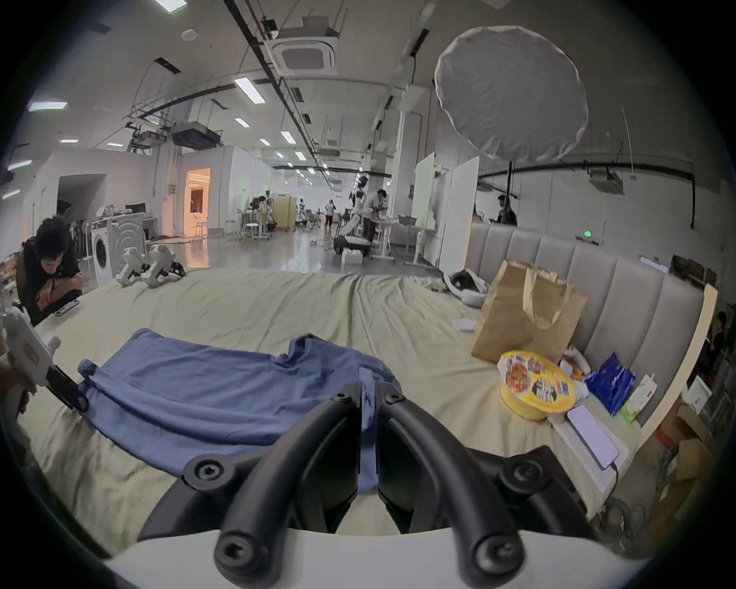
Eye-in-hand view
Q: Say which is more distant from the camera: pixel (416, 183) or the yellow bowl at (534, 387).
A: Pixel (416, 183).
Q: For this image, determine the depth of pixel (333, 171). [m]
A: 6.44m.
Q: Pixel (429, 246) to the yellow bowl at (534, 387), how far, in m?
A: 3.98m.
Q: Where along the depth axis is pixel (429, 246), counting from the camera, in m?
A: 4.02m.
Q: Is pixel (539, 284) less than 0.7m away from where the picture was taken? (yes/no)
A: Yes.
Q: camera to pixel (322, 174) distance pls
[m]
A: 6.41m.
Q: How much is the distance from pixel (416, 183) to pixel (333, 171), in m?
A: 3.56m.
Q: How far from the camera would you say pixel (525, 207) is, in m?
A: 6.21m.
